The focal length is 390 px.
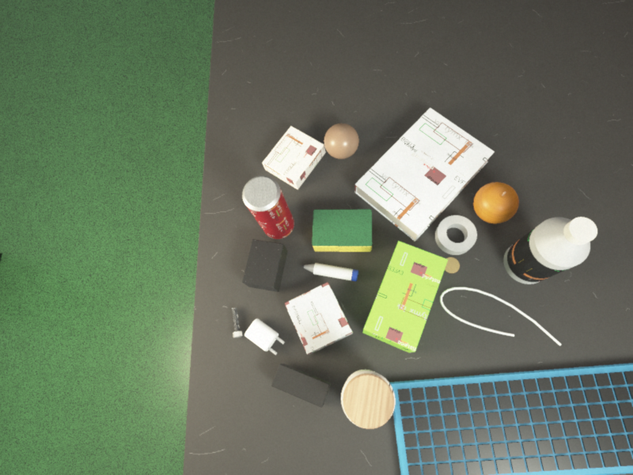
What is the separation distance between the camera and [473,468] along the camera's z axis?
51.1 centimetres

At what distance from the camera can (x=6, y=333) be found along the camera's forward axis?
1357 millimetres

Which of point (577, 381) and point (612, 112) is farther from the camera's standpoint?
point (612, 112)

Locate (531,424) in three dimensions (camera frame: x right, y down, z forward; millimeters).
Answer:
(287, 250, 522)

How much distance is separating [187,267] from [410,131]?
978 mm

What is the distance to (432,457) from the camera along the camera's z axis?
51.9cm

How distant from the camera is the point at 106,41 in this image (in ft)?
5.656

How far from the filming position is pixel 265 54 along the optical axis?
2.530 ft

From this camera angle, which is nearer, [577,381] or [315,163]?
[577,381]

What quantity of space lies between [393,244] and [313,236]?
13.1cm

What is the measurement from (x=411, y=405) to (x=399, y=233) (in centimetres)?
25.7

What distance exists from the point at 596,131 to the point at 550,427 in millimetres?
479

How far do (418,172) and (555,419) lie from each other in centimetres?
39.2

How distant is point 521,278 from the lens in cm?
57.6

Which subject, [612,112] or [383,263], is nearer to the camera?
[383,263]

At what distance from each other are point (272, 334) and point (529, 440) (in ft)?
1.230

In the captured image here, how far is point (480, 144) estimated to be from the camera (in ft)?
2.073

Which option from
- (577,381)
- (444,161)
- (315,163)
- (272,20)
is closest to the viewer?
(577,381)

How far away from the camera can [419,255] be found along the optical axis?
21.84 inches

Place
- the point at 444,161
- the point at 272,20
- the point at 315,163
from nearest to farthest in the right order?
the point at 444,161, the point at 315,163, the point at 272,20

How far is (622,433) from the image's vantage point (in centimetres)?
50.9

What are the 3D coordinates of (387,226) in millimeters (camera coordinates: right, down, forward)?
(116, -19, 640)

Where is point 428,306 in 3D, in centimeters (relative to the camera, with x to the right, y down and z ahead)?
(15.2, 9.4, 53.2)
